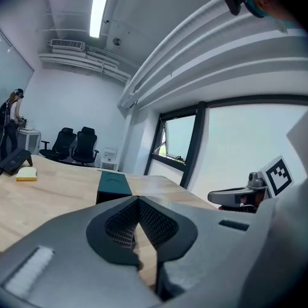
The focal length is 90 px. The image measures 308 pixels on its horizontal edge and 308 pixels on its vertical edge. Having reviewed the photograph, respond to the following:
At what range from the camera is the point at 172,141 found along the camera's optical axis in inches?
73.49

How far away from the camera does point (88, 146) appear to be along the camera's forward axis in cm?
197.4

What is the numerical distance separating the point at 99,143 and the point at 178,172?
7.236ft

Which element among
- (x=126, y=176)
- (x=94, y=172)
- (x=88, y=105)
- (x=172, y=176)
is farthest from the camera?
(x=88, y=105)

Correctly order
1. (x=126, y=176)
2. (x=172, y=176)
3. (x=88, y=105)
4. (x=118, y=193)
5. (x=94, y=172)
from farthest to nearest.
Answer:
(x=88, y=105) > (x=172, y=176) > (x=126, y=176) > (x=94, y=172) > (x=118, y=193)

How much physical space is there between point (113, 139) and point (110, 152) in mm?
379

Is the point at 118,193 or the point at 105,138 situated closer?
the point at 118,193

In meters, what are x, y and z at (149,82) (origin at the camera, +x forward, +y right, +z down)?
(1.188, -0.037, -1.101)

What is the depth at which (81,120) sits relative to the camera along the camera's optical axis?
1860 millimetres

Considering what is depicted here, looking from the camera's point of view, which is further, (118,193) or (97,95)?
(97,95)

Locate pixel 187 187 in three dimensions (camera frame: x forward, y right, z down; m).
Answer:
(1.163, 0.460, 0.450)

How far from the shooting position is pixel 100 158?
2360 mm

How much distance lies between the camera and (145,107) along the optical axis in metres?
1.977

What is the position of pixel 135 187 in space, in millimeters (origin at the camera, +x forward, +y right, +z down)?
(593, -126, 231)

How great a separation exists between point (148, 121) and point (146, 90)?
1.961 ft

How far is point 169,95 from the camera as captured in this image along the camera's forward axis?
129.3cm

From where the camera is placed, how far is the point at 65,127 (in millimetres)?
1571

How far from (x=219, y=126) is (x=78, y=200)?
1.409 meters

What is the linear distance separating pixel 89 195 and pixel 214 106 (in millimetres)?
1527

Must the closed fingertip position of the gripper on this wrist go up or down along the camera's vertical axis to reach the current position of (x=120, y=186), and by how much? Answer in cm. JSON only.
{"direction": "down", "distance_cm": 10.9}

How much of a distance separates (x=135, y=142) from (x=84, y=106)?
1.753m

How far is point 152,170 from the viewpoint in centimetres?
190.1

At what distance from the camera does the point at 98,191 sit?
0.311m

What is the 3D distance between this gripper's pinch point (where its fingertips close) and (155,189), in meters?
0.593

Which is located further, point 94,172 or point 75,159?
point 75,159

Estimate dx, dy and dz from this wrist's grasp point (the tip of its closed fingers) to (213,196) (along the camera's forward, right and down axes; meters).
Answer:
(0.082, 0.155, 0.049)

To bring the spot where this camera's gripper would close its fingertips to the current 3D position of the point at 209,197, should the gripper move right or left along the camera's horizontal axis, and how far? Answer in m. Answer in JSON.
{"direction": "right", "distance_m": 0.149}
